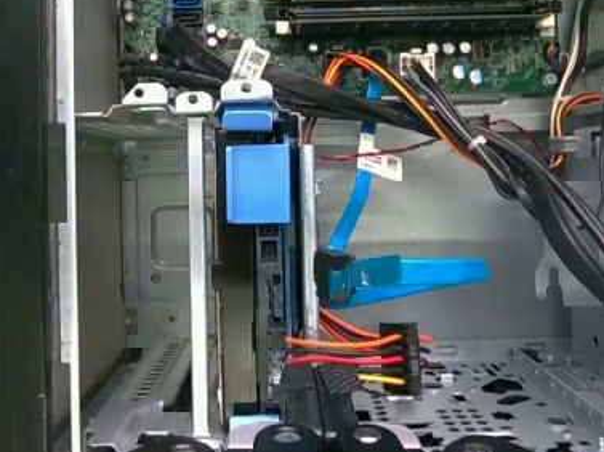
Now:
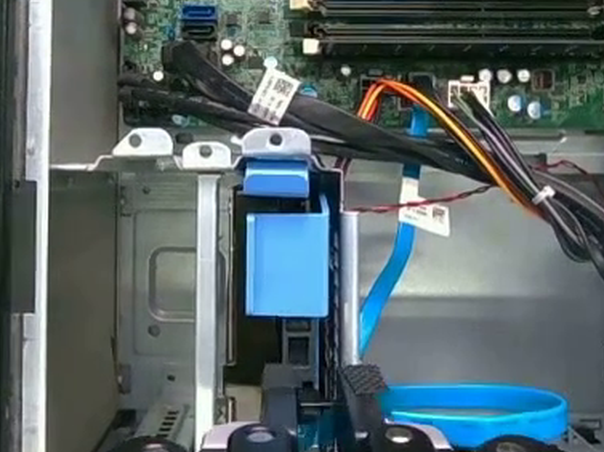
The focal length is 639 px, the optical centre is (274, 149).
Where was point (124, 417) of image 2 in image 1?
[132, 354]
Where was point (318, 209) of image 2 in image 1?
[281, 141]
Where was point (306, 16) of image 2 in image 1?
[278, 2]
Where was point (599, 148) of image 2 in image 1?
[535, 109]
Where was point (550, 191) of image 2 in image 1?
[482, 139]
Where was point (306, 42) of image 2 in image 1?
[278, 24]
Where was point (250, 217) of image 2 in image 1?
[228, 148]
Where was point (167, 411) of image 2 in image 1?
[168, 344]
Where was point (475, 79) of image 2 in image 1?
[422, 51]
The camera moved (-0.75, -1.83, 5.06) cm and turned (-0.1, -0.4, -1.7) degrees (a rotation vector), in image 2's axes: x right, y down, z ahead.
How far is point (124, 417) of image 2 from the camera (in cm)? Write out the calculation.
In image 1: (132, 354)
Lens distortion: small
Without the rotation = (132, 354) rotated by (0.1, 0.4, 1.7) degrees = (131, 348)
Shift in y = 348 − 417 = -69 px
Pixels from centre = 348 − 149 = 199 px
Depth = (focal length × move down − pixels from centre × move ahead) / shift = (639 × (-1.83) − 199 × 5.06) / (-69) = (-1169.37 − 1006.94) / (-69) = -2176.31 / (-69) = 31.5 cm
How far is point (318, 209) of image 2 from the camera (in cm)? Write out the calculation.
In image 1: (281, 141)
Lens distortion: small
Without the rotation = (281, 141) rotated by (0.1, 0.4, 1.7) degrees = (286, 140)
Shift in y = 140 − 209 = -69 px
Pixels from centre = 140 − 149 = -9 px
Depth = (focal length × move down − pixels from centre × move ahead) / shift = (639 × (-1.83) − (-9) × 5.06) / (-69) = (-1169.37 − (-45.54)) / (-69) = -1123.83 / (-69) = 16.3 cm
